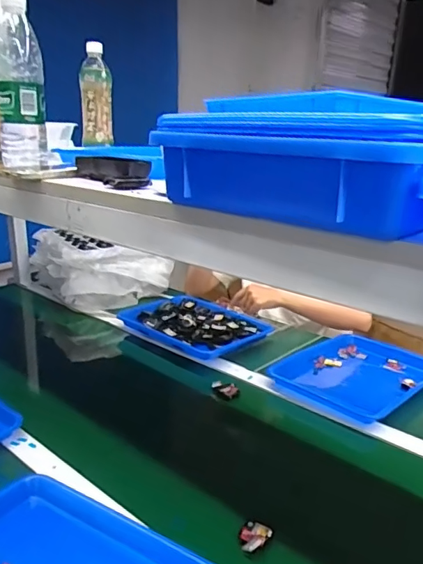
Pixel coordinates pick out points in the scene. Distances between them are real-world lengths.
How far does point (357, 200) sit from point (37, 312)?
1.292 m

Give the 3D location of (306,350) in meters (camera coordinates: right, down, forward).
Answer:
(0.209, 0.152, 1.082)

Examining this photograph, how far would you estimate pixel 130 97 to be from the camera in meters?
2.083

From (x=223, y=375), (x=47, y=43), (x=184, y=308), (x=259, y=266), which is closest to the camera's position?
(x=259, y=266)

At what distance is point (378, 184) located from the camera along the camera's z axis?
32.0cm

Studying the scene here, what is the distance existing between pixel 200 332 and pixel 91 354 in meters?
0.392

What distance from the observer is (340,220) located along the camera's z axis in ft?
1.105

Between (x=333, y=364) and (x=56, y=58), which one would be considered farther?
(x=56, y=58)

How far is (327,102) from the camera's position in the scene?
386mm

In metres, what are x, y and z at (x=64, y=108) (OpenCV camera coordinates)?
(-0.507, -0.598, 1.722)

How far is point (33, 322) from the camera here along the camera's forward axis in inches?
59.81

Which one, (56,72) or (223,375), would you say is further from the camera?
(56,72)

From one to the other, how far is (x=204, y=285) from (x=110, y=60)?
3.536 feet

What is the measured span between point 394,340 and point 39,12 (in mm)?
1923

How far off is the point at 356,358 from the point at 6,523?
74.3 centimetres

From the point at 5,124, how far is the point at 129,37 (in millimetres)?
1557

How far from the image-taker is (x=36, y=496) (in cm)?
62.9

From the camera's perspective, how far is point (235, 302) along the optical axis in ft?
4.055

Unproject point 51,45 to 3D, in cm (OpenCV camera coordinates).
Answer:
(-52.1, -77.0, 163.7)

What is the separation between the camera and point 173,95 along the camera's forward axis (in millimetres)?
2346

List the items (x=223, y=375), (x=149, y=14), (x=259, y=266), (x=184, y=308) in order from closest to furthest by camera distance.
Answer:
(x=259, y=266)
(x=223, y=375)
(x=184, y=308)
(x=149, y=14)

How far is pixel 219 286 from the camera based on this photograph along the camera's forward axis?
4.666 ft
